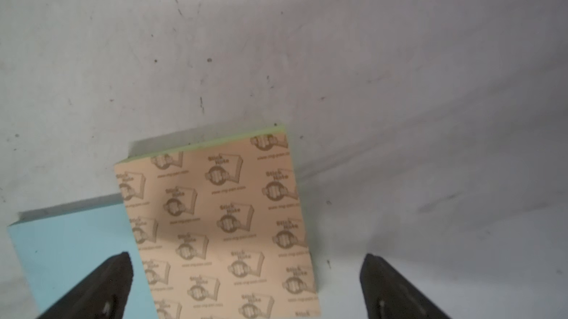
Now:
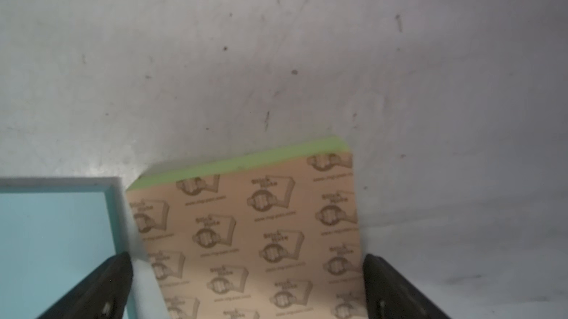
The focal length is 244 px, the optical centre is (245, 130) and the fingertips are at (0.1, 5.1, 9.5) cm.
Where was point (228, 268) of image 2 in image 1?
[192, 235]
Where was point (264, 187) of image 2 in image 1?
[218, 164]
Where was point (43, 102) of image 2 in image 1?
[53, 140]
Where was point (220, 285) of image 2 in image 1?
[186, 251]
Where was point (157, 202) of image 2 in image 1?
[137, 174]
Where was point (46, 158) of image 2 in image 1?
[63, 183]
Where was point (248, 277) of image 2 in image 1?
[208, 245]
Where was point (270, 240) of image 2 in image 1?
[225, 212]
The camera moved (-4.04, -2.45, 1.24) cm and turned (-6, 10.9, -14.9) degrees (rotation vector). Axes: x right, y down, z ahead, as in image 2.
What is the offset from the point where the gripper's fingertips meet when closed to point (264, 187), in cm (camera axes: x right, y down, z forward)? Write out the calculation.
Same point in image 1: (218, 164)
Lens distortion: small
With the camera's turn undone = (218, 164) rotated by (6, -10.9, 14.9) degrees = (165, 125)
Parallax in x = 165 - 264 = -99 px
Pixels from centre = 165 - 245 = -80 px
Depth = (focal length * move right - pixels from centre * move ahead) / parallax = (244 * (-4.04) - (-80) * 1.24) / (-99) = (-985.76 - (-99.2)) / (-99) = -886.56 / (-99) = 9.0 cm
Right of the camera = (x - centre x) * depth / focal length = (264 - 245) * 9.0 / 244 = 0.7 cm
Down from the camera = (y - centre y) * depth / focal length = (187 - 130) * 9.0 / 244 = 2.1 cm
Offset = (right, down, depth) - fingertips = (0.7, 2.1, 9.0) - (0.1, 5.1, 9.5) = (0.6, -3.0, -0.5) cm
Would closing now pinch that exact spot? no
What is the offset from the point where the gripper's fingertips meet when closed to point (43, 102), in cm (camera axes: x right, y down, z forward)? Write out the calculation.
Same point in image 1: (53, 140)
Lens distortion: small
With the camera's turn undone = (53, 140) rotated by (6, -10.9, 14.9) degrees = (-31, 47)
Parallax in x = -31 - 43 = -74 px
Pixels from centre = -31 - 245 = -276 px
Depth = (focal length * move right - pixels from centre * move ahead) / parallax = (244 * (-4.04) - (-276) * 1.24) / (-74) = (-985.76 - (-342.24)) / (-74) = -643.52 / (-74) = 8.7 cm
Right of the camera = (x - centre x) * depth / focal length = (43 - 245) * 8.7 / 244 = -7.2 cm
Down from the camera = (y - centre y) * depth / focal length = (102 - 130) * 8.7 / 244 = -1.0 cm
Offset = (right, down, depth) - fingertips = (-7.2, -1.0, 8.7) - (0.1, 5.1, 9.5) = (-7.3, -6.1, -0.8) cm
Would closing now pinch that exact spot? no
